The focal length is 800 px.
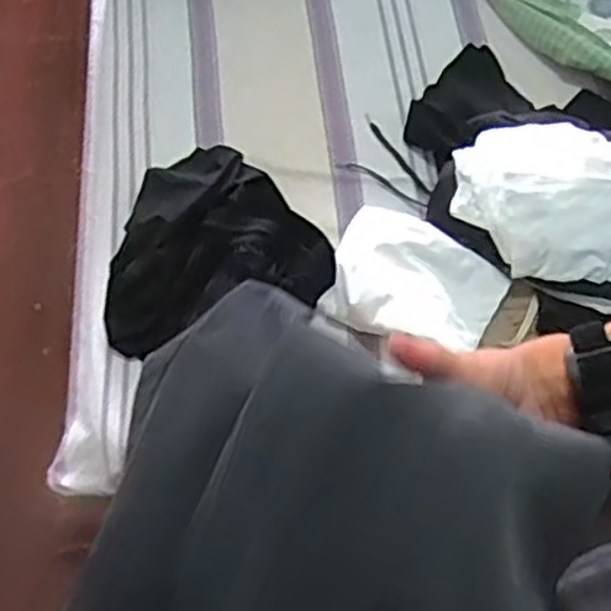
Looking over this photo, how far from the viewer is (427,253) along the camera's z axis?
1.087 metres

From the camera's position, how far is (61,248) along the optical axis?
161.5 centimetres

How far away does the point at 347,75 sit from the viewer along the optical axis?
128.9cm

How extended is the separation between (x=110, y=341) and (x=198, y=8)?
23.81 inches

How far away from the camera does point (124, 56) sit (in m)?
1.360

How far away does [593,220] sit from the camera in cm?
100.5

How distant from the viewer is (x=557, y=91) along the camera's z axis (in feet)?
4.082

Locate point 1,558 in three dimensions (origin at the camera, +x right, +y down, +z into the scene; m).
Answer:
(-0.505, 0.422, 1.518)

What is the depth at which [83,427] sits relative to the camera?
1165mm

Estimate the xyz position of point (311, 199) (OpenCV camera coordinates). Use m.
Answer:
(0.012, -0.161, 1.199)

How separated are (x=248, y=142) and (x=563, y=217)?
50.3 cm

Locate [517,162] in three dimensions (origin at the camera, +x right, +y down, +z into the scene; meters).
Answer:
(0.282, -0.191, 1.026)

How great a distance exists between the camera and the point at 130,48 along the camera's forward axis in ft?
4.491

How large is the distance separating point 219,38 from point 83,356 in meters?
0.548

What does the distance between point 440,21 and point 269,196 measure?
1.466 feet

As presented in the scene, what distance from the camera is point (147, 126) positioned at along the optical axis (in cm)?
126.9
